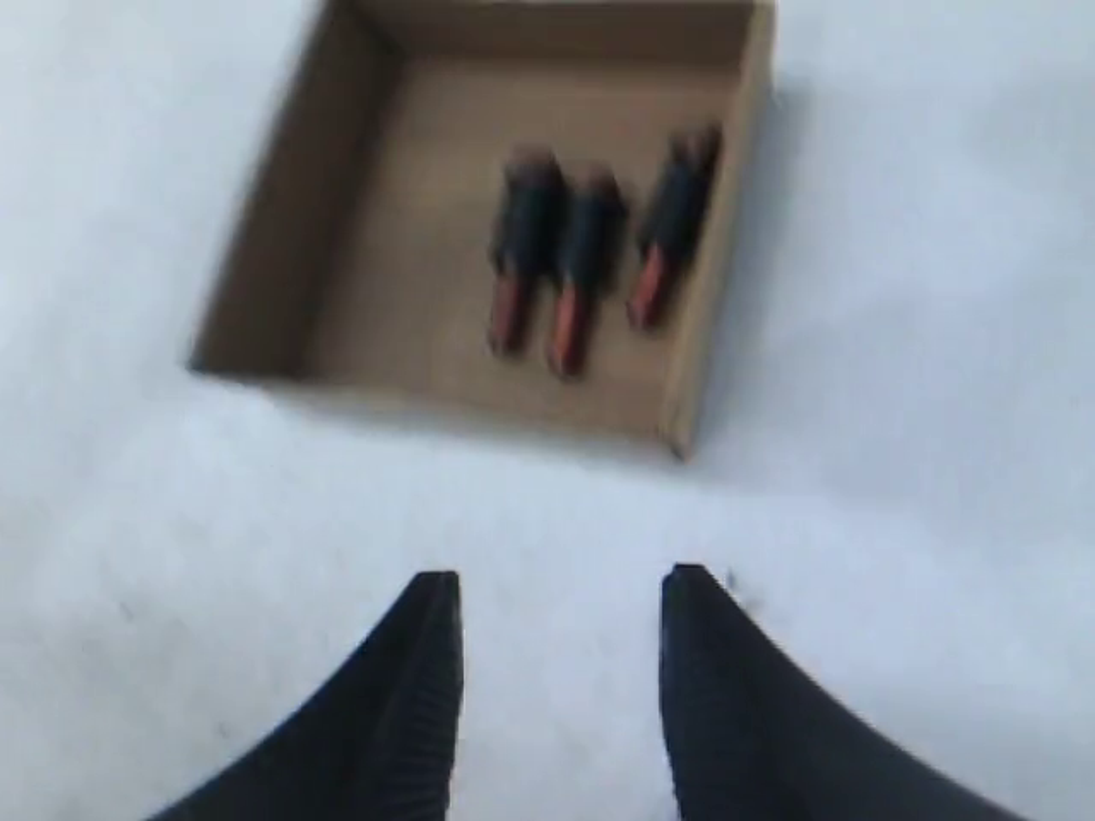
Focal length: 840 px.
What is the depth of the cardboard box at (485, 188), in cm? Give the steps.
Physical span ≈ 17.9 cm
Opposite edges: (271, 144), (728, 239)
Apparent span = √((728 − 271)² + (239 − 144)²) = 467 px
Distance = focal length × physical span ÷ apparent span = 840 × 17.9 ÷ 467 = 32.2 cm
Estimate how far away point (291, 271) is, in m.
0.34
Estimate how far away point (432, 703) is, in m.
0.10
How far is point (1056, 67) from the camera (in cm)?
30.2
